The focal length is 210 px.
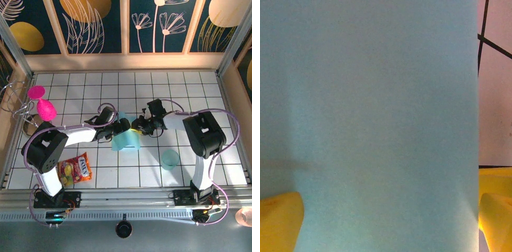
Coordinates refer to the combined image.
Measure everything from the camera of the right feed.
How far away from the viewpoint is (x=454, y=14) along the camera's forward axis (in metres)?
0.138

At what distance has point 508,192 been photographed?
10.0cm

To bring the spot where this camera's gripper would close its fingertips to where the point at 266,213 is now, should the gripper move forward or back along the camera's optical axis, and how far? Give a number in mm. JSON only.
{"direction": "back", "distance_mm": 22}

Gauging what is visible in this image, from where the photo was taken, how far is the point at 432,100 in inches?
5.05

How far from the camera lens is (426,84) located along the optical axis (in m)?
0.126

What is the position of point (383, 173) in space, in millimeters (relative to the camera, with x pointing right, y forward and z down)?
(-2, 110, 25)

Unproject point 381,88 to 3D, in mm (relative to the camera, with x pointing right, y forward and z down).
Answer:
(-3, 110, -20)

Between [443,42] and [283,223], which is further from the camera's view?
[443,42]

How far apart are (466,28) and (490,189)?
107 millimetres

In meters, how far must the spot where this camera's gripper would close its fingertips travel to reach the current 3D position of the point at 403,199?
0.023

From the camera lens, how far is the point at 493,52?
167 mm

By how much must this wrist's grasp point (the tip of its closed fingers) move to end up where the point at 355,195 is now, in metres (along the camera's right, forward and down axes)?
(-0.017, 0.009, 0.000)

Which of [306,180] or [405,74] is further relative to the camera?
[405,74]

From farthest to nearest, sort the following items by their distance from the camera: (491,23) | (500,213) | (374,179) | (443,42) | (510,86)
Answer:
(510,86), (491,23), (443,42), (374,179), (500,213)

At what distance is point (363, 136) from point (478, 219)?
0.269 ft

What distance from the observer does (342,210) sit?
0.100 m

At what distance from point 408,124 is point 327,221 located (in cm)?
6.5

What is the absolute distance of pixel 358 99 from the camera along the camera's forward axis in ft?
0.340

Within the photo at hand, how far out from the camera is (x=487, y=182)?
111 mm

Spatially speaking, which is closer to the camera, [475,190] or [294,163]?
[294,163]

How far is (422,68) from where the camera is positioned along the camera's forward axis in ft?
0.406

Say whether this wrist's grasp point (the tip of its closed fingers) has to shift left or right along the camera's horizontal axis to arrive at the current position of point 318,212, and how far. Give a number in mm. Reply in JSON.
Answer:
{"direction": "left", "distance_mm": 33}

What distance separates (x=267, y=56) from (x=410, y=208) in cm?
10.2

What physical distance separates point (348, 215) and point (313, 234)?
0.017 m

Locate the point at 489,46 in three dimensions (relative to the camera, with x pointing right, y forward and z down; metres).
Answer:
(0.082, 0.164, -0.064)

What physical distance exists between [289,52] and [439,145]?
0.317 ft

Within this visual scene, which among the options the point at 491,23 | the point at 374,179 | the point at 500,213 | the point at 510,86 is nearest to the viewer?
the point at 500,213
